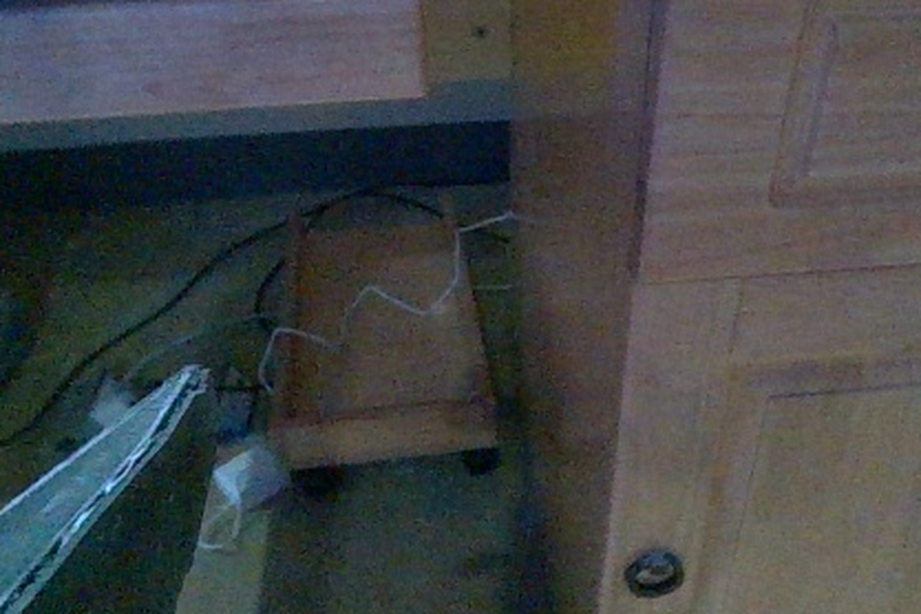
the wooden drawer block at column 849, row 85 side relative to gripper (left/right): right
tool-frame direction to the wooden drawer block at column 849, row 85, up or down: down
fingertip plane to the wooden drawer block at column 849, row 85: 12 in
